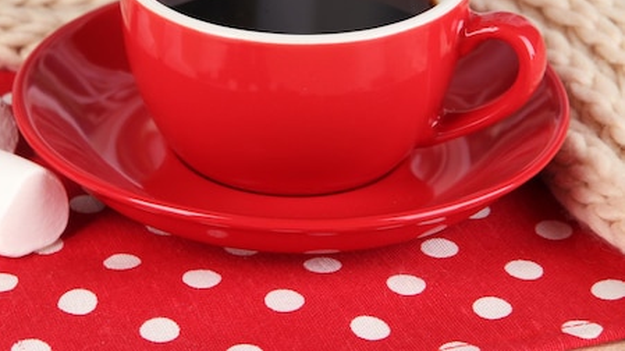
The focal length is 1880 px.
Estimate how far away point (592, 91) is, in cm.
53.0
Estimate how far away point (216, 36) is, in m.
0.484
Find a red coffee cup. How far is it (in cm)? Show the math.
Position in the image: (308, 77)
Endpoints: (124, 39), (542, 64)
Apparent size = √((542 - 124)² + (64 - 39)²) = 419 px
Physical size ≈ 11.1 cm
Depth = focal length · physical size / apparent size = 1880 · 11.1 / 419 = 49.8 cm
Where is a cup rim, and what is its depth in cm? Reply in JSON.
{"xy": [295, 39], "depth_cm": 47.8}
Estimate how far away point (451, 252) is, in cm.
50.2
